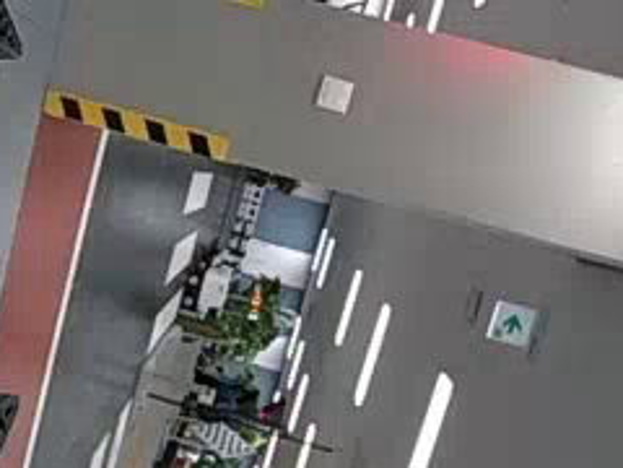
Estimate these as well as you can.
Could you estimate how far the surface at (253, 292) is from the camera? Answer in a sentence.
In this image, the depth of the surface at (253, 292) is roughly 33.8ft.

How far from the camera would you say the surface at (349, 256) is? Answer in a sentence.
The photo places the surface at (349, 256) at a depth of 34.4ft.

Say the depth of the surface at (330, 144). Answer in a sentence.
Relative to the camera, the surface at (330, 144) sits at a depth of 7.4ft.

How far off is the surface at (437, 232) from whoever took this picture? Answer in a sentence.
Relative to the camera, the surface at (437, 232) sits at a depth of 18.9ft.

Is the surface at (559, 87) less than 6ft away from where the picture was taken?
Nope

